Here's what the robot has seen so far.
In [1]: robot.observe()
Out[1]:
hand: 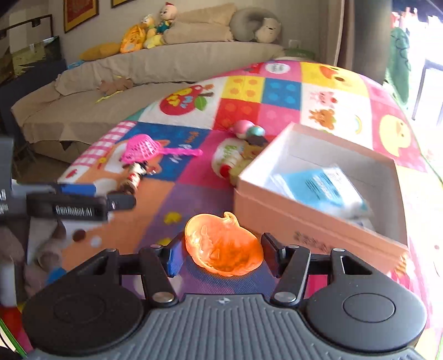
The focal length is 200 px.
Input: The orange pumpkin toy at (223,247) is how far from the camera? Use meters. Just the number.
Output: 0.125
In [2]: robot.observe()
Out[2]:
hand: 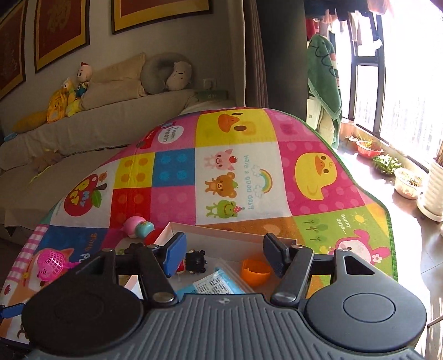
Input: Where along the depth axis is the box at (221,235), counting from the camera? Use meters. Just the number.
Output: 0.294
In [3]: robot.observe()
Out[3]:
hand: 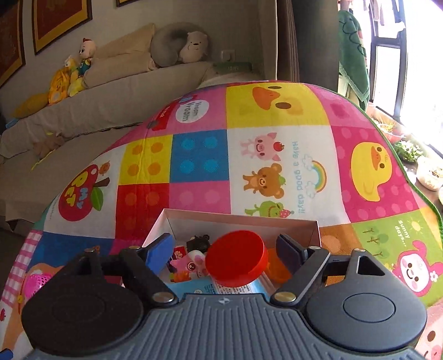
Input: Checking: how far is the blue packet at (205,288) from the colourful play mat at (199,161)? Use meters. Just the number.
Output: 0.215
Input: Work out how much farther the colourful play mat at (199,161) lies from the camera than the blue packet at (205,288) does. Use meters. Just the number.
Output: 0.155
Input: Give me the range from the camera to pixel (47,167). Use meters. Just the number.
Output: 0.776
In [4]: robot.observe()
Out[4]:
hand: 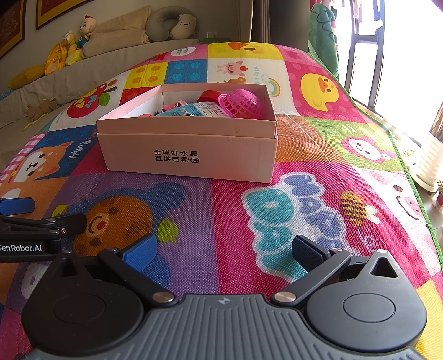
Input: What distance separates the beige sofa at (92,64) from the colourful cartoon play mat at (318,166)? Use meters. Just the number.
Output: 1.399
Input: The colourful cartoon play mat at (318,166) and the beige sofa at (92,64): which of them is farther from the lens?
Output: beige sofa
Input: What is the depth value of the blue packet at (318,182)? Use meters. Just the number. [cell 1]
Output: 0.245
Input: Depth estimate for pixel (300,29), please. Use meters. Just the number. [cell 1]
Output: 0.954
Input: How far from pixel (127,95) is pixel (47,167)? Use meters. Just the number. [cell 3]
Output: 0.580
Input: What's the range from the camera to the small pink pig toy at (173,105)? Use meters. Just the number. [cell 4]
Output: 0.308
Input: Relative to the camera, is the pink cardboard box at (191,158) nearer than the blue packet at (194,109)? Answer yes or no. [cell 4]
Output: yes
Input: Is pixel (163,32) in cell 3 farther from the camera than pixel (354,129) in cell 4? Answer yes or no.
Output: yes
